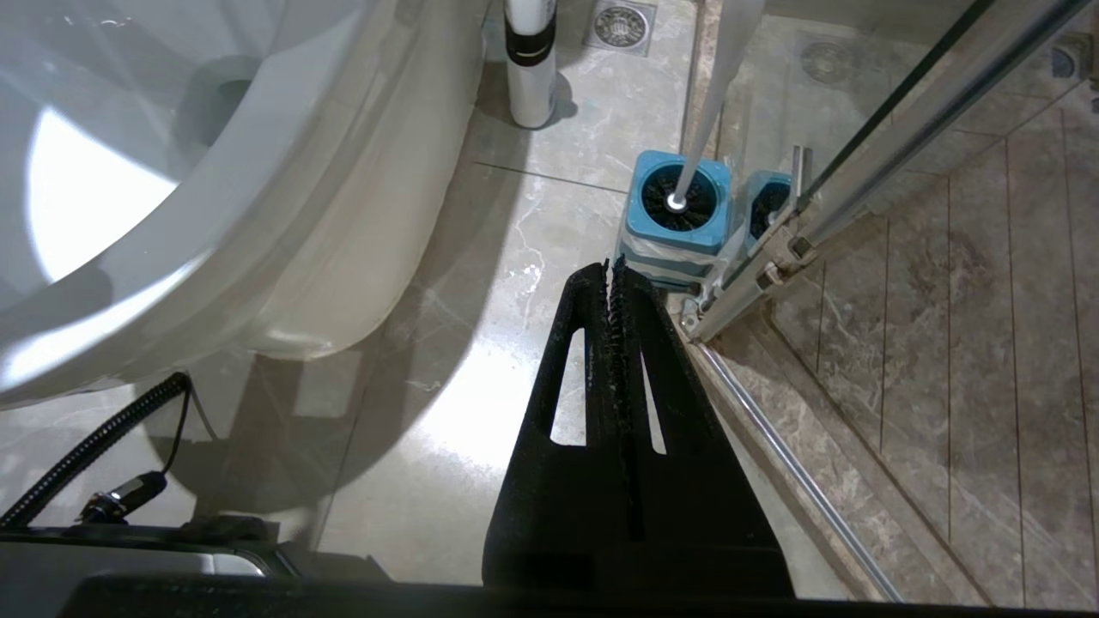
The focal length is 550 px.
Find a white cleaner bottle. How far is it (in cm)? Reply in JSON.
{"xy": [528, 114], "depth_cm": 67.9}
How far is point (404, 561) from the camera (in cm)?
55.7
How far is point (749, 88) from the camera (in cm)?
69.5
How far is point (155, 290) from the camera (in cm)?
26.8
